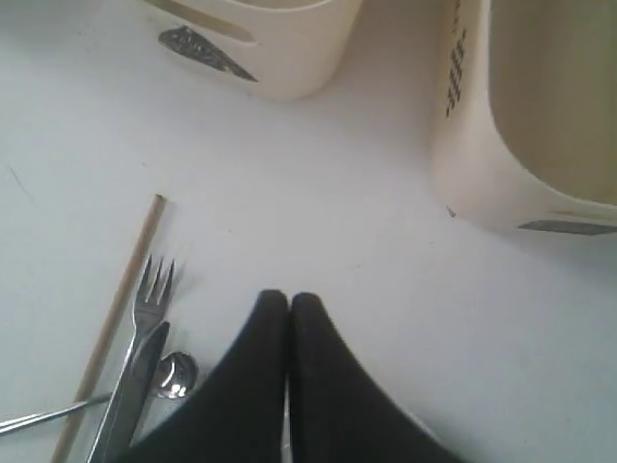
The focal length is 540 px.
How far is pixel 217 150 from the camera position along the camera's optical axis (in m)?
0.43

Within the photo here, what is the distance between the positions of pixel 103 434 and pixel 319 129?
0.905 ft

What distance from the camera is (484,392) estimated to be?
391mm

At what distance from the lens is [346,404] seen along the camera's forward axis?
79 millimetres

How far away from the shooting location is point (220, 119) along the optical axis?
0.43 meters

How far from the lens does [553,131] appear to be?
42.7cm

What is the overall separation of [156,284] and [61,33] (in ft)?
0.77

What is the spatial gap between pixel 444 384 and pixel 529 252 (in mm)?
118

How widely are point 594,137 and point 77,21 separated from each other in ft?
1.41

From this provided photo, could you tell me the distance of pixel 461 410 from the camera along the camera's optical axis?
0.39 meters

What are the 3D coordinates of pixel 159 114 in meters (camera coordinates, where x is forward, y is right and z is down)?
(0.433, -0.121, -0.095)

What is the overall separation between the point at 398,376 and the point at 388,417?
33.0cm

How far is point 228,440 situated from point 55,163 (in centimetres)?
40.7

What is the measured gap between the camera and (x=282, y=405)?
94 mm

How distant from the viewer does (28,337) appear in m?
0.39

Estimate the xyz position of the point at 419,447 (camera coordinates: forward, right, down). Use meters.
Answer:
(0.066, 0.013, 0.026)

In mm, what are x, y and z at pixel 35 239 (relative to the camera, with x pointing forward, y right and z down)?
(411, -210, 6)

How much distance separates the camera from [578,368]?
0.40 metres
